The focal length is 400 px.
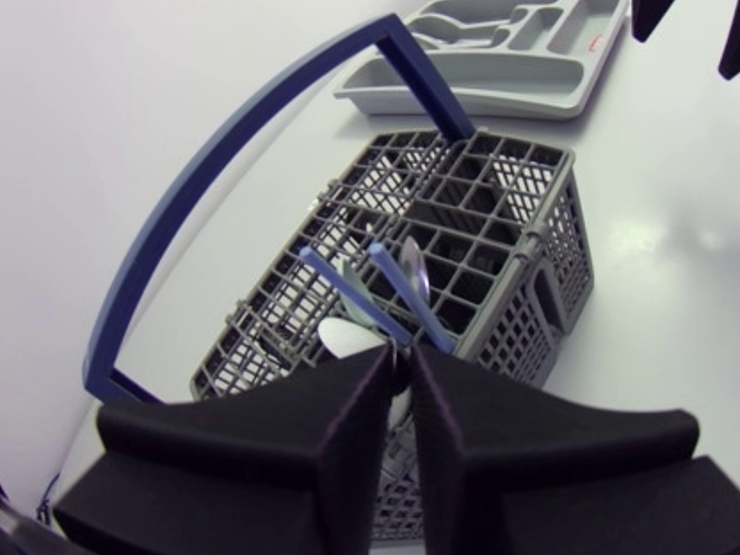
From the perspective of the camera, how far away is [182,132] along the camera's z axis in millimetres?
606

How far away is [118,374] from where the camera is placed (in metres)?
0.128

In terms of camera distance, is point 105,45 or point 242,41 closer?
point 105,45

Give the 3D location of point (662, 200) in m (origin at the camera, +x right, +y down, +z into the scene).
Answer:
(0.224, -0.056, 0.246)

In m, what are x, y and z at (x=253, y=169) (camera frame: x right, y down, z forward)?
(-0.210, -0.188, 0.680)

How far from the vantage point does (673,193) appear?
242 millimetres

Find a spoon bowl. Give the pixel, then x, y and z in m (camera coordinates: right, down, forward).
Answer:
[351, 333], at (-0.007, 0.020, 0.145)

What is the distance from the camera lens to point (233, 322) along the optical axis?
231 mm

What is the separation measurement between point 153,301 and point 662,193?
0.715 meters

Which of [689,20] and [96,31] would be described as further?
[96,31]

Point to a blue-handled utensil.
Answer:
(404, 289)

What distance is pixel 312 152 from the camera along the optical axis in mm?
589

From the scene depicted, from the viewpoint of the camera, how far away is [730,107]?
23.6 cm

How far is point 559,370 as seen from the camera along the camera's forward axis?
0.770ft

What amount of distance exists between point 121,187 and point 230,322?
0.492m

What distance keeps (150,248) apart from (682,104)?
428mm

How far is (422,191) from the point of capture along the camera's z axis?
0.689 ft

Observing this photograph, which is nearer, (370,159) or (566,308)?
(566,308)

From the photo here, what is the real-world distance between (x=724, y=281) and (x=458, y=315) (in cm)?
19.7
